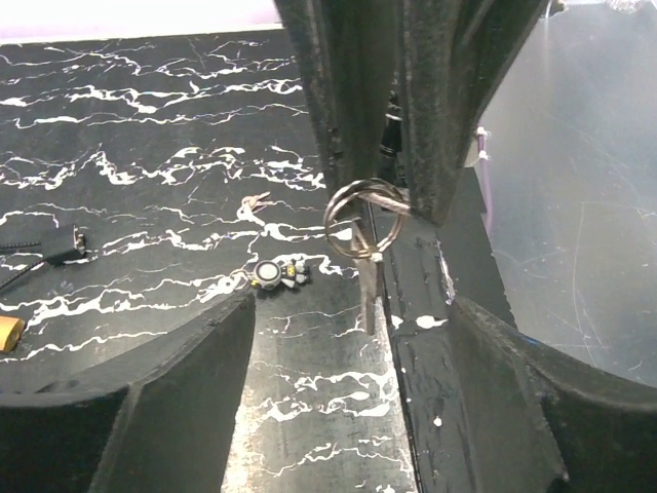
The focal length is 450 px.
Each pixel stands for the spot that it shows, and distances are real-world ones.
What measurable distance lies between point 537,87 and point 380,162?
0.569 meters

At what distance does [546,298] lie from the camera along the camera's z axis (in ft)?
1.405

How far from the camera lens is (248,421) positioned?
377 mm

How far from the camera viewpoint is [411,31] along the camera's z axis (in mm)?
79

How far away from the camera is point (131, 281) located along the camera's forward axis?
443 mm

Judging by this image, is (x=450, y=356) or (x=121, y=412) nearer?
(x=121, y=412)

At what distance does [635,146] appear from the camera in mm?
526

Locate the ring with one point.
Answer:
(365, 215)

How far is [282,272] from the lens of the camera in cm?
42.9

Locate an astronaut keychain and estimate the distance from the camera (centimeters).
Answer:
(273, 275), 42.5 centimeters

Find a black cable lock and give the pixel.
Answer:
(63, 240)

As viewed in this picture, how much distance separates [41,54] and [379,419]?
62.6 cm

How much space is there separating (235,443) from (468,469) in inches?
7.62

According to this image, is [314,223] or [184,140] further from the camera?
[184,140]

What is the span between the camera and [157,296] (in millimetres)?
435

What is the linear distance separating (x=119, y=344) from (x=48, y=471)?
0.391 m

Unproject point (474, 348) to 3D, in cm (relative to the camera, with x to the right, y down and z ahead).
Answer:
(3.8, 2.7, 11.3)

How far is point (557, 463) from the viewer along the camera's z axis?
0.213ft

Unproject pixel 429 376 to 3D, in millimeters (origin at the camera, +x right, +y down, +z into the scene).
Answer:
(91, 117, 394)

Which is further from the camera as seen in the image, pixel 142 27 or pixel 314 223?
pixel 142 27
